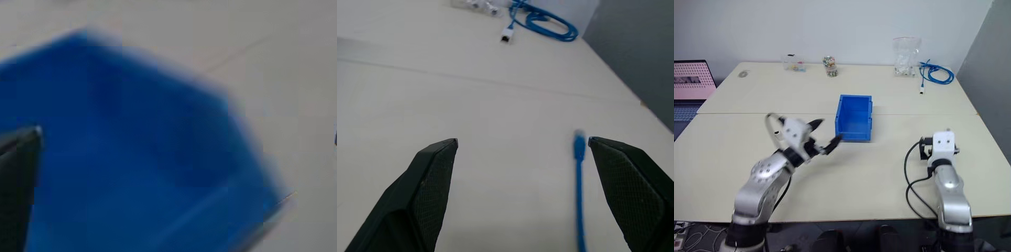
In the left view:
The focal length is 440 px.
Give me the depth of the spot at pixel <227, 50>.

about 45.7 centimetres

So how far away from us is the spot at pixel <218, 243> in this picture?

about 21.0 centimetres

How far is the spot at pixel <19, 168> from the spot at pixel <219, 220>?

about 14.1 centimetres

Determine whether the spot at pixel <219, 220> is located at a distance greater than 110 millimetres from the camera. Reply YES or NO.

YES

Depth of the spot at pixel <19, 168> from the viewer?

about 8.7 centimetres

